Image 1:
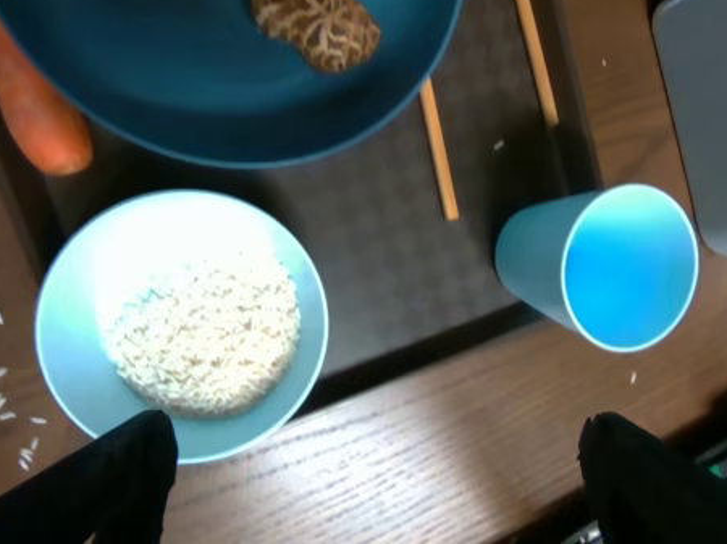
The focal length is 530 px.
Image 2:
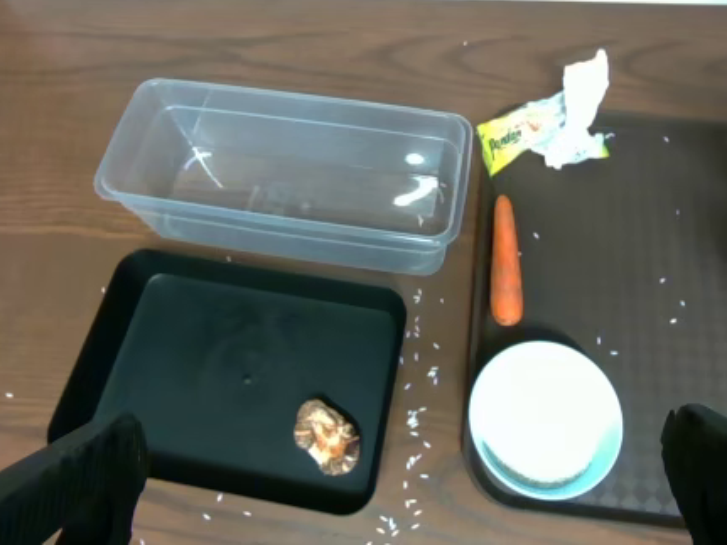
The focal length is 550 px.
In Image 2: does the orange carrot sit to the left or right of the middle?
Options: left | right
right
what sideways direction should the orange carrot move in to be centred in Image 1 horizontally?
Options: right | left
right
